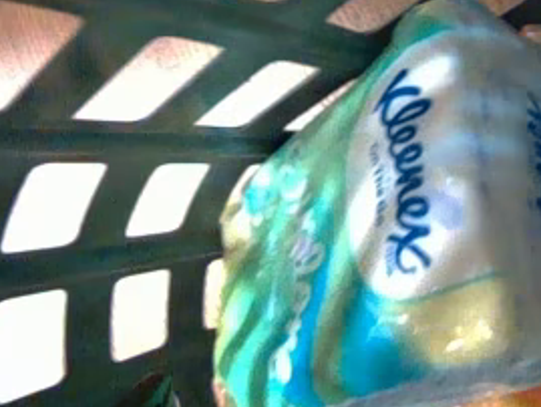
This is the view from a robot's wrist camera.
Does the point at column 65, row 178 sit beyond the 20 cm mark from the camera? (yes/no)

No.

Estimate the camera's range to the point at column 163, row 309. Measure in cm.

14.3 cm.

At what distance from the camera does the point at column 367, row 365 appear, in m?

0.087 m.

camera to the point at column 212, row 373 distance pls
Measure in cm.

15.2 cm.

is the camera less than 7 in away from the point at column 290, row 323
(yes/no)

Yes.

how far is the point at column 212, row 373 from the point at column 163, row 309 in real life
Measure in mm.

20 mm.

